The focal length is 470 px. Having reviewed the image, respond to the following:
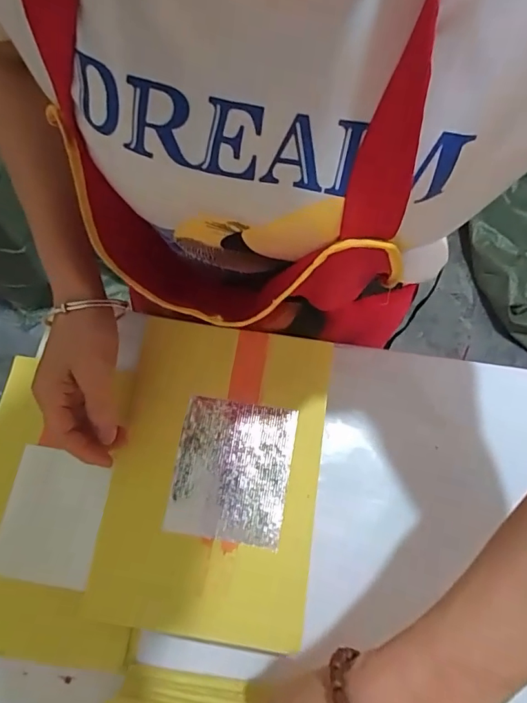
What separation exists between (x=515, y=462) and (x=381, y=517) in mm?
174

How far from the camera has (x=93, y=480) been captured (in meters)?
0.581

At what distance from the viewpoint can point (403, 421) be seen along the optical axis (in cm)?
44.2

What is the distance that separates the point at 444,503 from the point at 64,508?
0.420 meters

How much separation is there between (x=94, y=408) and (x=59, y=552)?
0.312 metres

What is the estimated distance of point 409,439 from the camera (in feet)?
1.433

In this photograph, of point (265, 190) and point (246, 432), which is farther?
point (246, 432)

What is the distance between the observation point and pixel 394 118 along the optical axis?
17.1cm

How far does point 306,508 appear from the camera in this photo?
0.363 meters

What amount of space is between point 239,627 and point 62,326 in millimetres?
247

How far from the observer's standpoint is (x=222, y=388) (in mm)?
389

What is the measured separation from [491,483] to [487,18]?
349 millimetres

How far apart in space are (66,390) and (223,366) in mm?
125

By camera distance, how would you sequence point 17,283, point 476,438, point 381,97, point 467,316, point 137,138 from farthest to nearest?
point 467,316, point 17,283, point 476,438, point 137,138, point 381,97

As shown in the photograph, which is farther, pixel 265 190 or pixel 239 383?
pixel 239 383

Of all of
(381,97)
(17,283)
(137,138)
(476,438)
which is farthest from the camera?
(17,283)

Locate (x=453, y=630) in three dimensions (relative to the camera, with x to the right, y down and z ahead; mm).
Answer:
(84, 124, 211)

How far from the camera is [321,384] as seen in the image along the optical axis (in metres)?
0.386

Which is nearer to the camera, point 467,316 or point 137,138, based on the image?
point 137,138

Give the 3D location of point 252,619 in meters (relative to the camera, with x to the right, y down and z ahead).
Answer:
(-0.008, 0.192, 0.340)

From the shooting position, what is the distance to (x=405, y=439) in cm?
43.7

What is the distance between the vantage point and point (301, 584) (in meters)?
0.347

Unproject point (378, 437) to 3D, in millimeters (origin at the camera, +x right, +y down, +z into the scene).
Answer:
(107, 80, 442)
